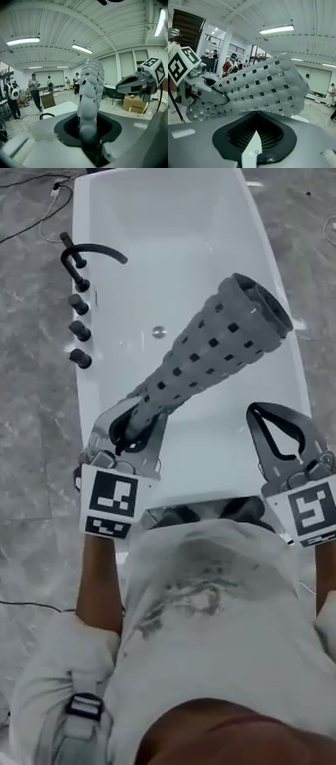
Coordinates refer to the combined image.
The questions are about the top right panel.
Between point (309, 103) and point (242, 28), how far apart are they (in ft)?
17.816

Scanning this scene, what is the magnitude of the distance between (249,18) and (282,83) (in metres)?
2.695

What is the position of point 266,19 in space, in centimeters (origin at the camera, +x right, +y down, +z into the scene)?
(42.0, -201.1, 157.6)

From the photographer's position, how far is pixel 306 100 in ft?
12.696

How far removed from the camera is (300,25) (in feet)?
4.428

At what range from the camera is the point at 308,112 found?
7.662 feet

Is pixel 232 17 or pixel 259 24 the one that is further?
pixel 259 24

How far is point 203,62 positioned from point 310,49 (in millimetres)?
4758

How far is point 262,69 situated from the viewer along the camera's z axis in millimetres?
158

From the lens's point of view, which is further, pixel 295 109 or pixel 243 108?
pixel 243 108

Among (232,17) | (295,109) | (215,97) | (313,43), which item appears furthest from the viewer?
(313,43)

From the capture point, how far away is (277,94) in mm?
156

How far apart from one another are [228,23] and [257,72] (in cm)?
315.0

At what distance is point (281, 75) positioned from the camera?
14.3 centimetres

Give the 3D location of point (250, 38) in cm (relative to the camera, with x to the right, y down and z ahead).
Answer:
(-8.8, -229.7, 304.3)

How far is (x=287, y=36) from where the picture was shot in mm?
2184

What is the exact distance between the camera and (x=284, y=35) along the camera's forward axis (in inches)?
85.87

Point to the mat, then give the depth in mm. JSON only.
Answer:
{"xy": [260, 89], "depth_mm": 165}
